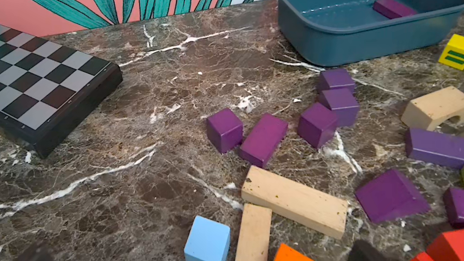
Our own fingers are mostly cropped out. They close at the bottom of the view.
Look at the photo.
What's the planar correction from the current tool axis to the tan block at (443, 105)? Move the gripper 10.2 in right and 2.9 in down.
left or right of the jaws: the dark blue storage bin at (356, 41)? My answer: right.
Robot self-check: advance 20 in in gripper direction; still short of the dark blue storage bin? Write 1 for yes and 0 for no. 0
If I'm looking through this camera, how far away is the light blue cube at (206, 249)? Approximately 9.0 in.
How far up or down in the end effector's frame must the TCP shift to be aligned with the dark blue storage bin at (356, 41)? The gripper should go 1.6 in down.
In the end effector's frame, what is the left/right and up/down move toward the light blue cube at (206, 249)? Go 0.3 in right and 4.7 in down.
